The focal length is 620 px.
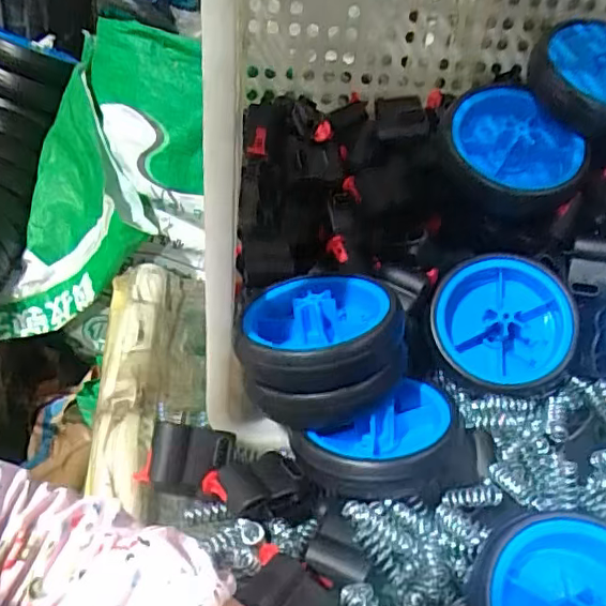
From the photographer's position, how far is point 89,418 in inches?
28.08

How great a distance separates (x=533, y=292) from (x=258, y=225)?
26.1cm

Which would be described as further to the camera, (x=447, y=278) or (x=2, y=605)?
(x=447, y=278)

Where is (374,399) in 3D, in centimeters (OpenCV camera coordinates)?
(5.4, 7.3, 47.0)

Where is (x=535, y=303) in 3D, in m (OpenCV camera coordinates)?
(0.211, 0.000, 0.564)

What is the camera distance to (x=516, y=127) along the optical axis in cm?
53.5

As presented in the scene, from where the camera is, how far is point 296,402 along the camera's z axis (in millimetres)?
464

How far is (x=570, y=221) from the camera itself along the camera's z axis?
0.564 meters

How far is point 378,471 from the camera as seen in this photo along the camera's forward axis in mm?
433

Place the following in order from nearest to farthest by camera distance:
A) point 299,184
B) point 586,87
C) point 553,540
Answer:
1. point 553,540
2. point 586,87
3. point 299,184

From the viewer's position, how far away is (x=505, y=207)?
560mm

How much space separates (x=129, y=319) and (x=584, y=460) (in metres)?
0.436

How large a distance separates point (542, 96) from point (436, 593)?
1.395 feet

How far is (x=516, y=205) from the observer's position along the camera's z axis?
0.556 m

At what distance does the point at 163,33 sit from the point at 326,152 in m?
0.219

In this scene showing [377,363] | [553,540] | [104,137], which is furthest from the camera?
[104,137]

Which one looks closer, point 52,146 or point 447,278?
point 447,278

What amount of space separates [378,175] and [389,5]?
184 mm

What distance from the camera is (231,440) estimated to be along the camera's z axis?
48.9cm

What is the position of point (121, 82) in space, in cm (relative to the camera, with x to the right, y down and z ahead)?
(-21.3, -25.8, 73.1)

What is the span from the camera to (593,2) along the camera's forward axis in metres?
0.626

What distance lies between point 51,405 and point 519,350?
0.568 meters

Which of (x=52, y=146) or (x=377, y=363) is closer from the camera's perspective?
(x=377, y=363)
